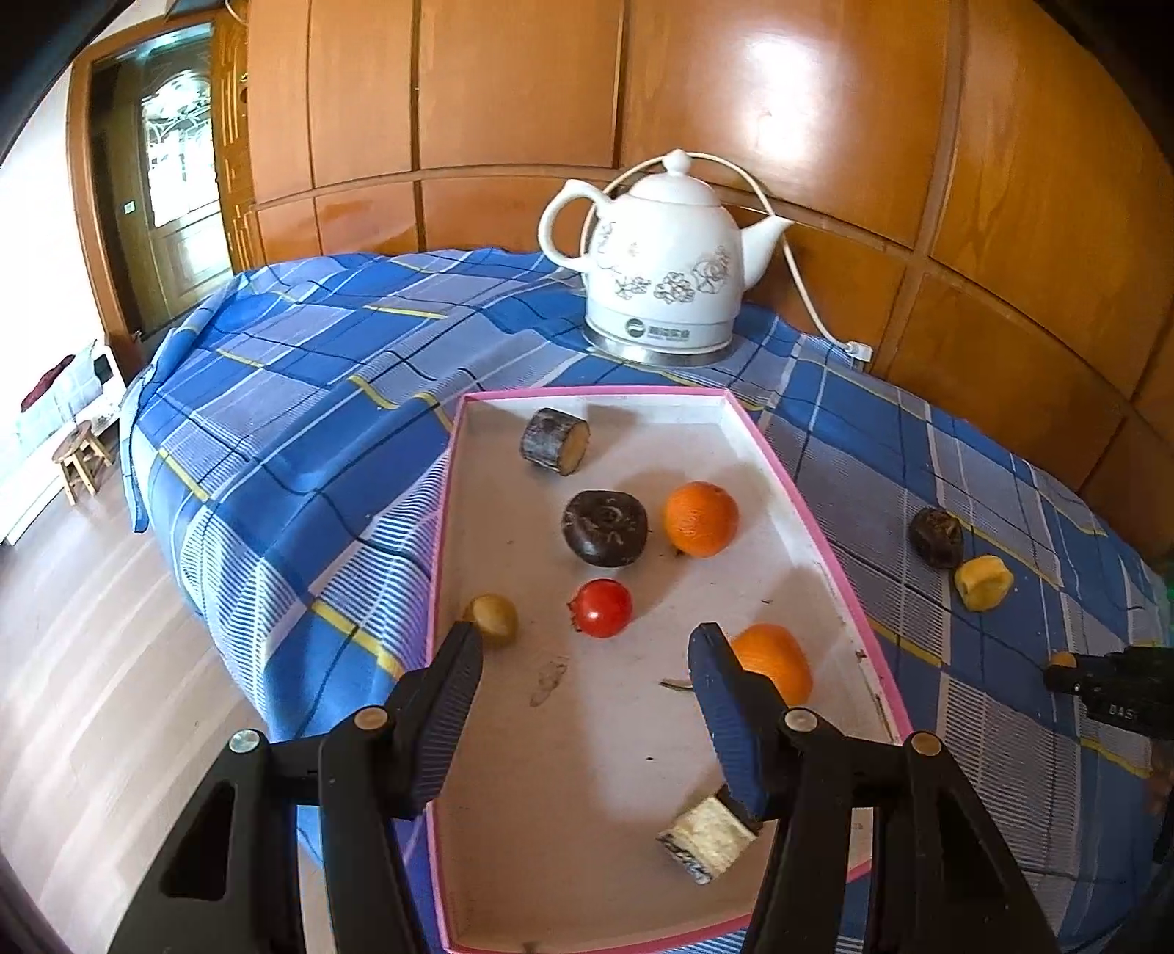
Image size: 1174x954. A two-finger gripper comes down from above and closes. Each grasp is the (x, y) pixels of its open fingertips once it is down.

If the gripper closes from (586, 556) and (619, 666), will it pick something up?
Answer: No

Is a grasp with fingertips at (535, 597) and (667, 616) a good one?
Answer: Yes

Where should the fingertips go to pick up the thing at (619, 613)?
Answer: [[546, 614], [652, 627]]

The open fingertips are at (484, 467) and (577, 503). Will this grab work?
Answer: No

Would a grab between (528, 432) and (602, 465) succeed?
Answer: Yes

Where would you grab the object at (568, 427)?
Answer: [[506, 456], [605, 456]]

